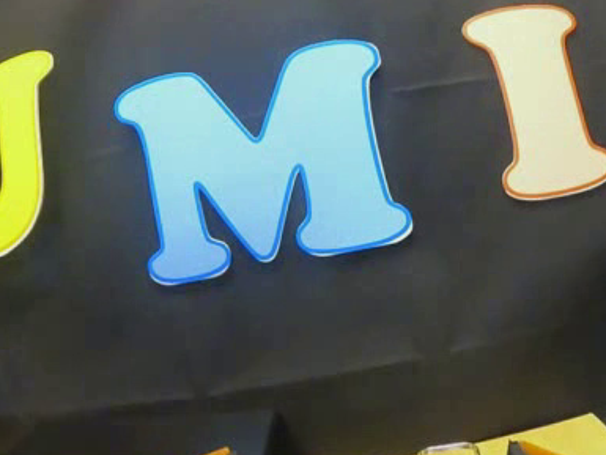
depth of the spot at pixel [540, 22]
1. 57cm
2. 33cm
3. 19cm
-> 1. 57cm
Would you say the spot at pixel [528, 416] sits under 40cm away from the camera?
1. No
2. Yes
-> 1. No
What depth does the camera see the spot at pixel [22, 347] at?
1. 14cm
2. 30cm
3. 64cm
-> 3. 64cm
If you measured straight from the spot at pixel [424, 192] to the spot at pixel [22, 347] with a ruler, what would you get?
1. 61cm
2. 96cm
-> 1. 61cm
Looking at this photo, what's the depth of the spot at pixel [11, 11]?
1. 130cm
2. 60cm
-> 2. 60cm
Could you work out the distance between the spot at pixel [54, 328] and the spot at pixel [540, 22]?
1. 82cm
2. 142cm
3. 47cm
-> 1. 82cm
